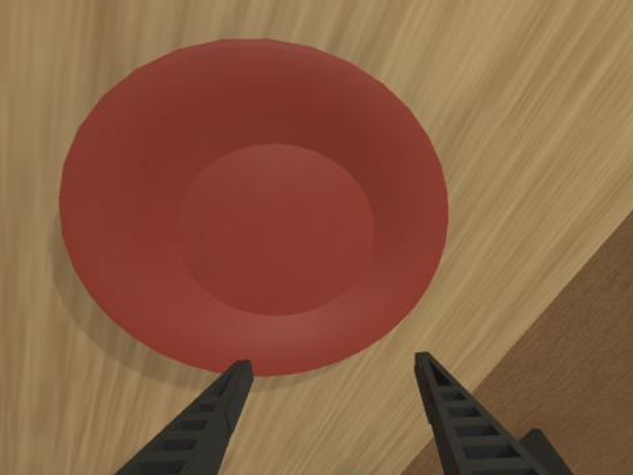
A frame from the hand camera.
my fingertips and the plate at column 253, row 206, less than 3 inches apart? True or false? false
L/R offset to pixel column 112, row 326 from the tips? About 5.5 inches left.
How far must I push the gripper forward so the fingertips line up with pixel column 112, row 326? 2.4 inches in the pointing direction.
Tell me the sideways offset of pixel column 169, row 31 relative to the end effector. Estimate: 2.6 inches left.
